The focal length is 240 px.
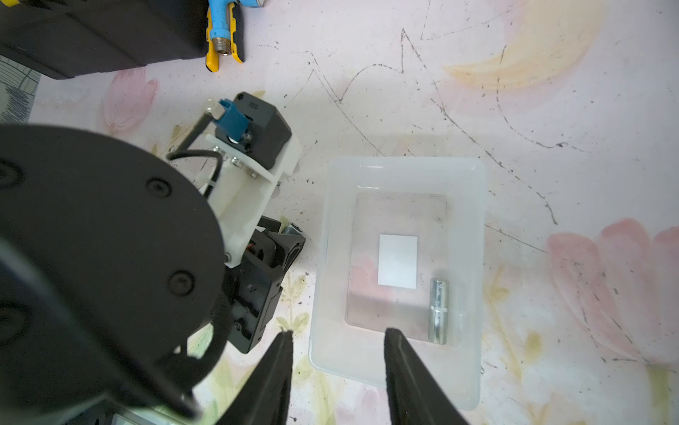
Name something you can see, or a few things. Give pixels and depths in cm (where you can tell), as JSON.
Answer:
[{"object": "white label", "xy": [398, 260], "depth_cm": 23.0}, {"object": "storage box", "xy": [404, 165]}]

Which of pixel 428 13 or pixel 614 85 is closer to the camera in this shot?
pixel 614 85

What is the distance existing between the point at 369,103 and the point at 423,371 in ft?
0.804

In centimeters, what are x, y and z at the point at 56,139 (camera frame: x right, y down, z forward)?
(-6.8, -1.5, 5.8)

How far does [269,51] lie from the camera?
311 millimetres

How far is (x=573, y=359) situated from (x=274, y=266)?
0.243 metres

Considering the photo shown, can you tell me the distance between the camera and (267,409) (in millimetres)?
66

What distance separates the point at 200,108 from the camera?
0.329 m

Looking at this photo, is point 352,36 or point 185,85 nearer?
point 352,36

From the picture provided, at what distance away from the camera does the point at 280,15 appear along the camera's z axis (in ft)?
1.031

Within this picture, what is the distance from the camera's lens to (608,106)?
0.669ft

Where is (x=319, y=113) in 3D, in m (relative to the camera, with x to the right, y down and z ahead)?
(-0.019, -0.102, 0.278)

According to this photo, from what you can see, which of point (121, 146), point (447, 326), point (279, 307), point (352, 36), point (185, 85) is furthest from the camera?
point (185, 85)

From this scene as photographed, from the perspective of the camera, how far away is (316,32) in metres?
0.295

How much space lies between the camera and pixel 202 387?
26.9cm

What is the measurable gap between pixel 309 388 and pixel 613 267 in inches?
11.02

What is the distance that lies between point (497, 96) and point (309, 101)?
0.196 m

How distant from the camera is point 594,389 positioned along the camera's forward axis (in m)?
0.181
